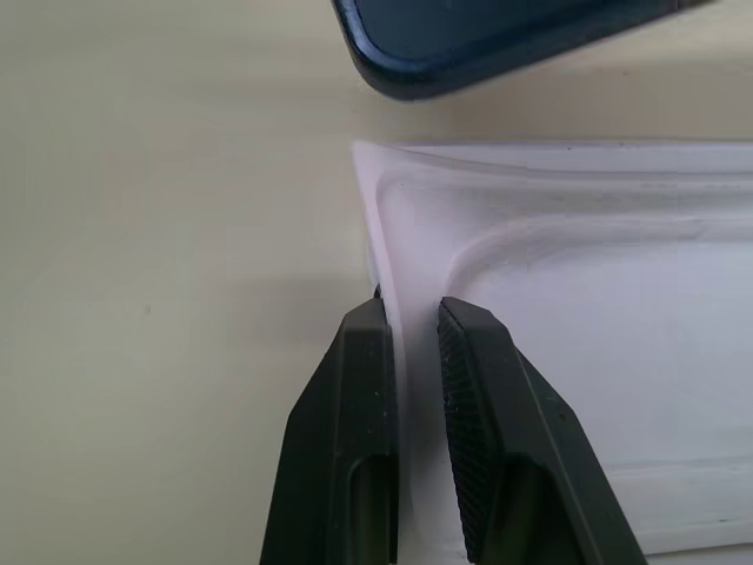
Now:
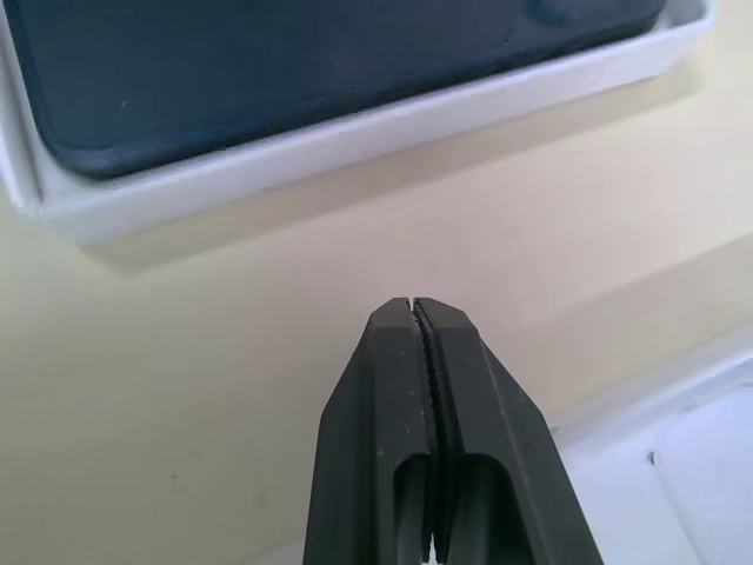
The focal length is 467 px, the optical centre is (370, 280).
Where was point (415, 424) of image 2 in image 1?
on the gripper
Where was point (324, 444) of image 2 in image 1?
on the gripper
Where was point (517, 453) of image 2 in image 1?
on the gripper
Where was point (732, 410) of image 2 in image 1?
out of view
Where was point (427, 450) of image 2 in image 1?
on the gripper
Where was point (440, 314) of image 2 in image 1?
on the gripper
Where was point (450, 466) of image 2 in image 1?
on the gripper
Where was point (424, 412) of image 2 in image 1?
on the gripper
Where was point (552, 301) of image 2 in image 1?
out of view
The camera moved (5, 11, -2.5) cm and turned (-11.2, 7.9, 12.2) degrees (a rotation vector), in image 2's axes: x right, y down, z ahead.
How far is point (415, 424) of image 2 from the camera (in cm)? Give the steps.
Same point in image 1: it moves with the camera, so can't triangulate
Depth by eye ≈ 6.1 cm
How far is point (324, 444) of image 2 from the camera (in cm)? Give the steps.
Same point in image 1: it moves with the camera, so can't triangulate
Depth by eye ≈ 6.4 cm
